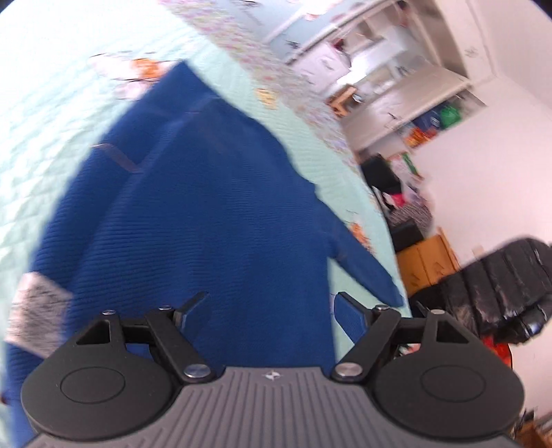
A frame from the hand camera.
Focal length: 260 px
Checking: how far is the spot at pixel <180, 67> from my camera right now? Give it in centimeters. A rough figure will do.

About 33 centimeters

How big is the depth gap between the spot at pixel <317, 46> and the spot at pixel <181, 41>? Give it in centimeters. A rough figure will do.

About 133 centimeters

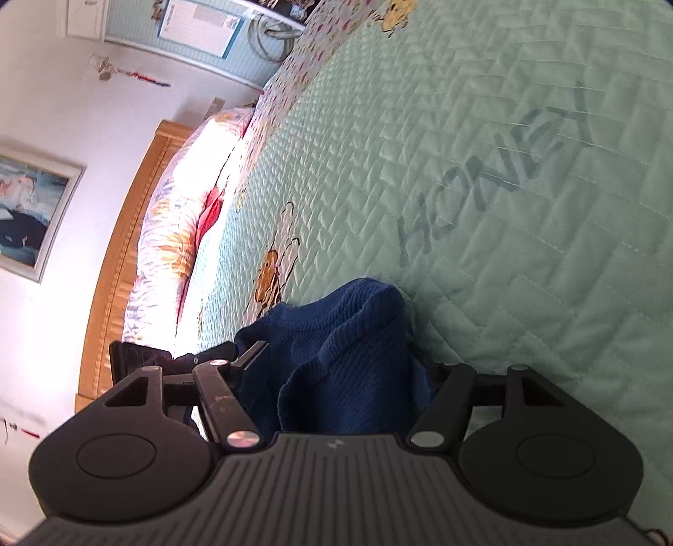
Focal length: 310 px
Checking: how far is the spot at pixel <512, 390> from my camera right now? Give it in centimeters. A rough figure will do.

About 7 centimeters

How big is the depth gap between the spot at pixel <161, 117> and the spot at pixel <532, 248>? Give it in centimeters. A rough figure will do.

About 157 centimeters

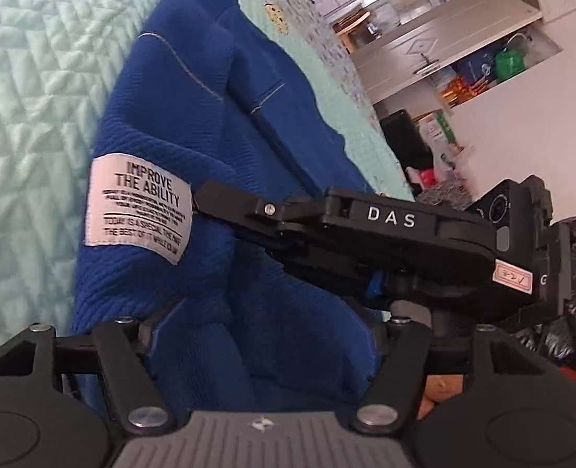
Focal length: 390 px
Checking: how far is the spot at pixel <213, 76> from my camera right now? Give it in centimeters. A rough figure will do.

About 27 centimeters

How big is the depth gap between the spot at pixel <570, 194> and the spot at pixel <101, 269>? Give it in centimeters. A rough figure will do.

About 155 centimeters

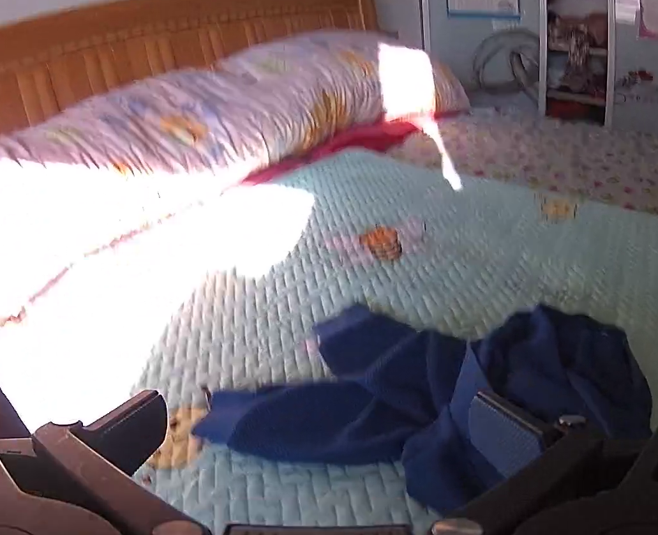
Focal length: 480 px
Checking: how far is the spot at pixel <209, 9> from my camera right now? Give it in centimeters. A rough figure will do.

About 118 centimeters

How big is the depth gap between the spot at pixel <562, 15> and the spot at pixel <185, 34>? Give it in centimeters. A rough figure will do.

About 81 centimeters

